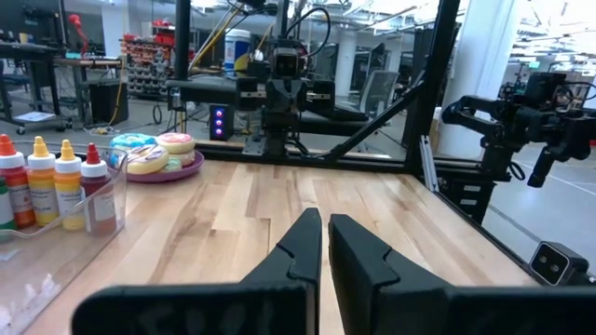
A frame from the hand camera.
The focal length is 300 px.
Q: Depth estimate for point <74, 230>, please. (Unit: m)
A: 0.318 m.
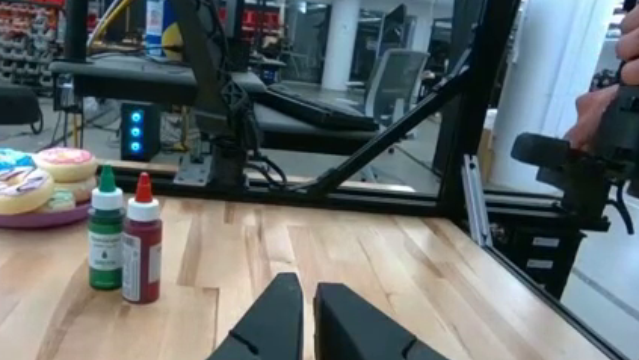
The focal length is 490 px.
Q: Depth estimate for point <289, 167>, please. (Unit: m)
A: 1.068 m.
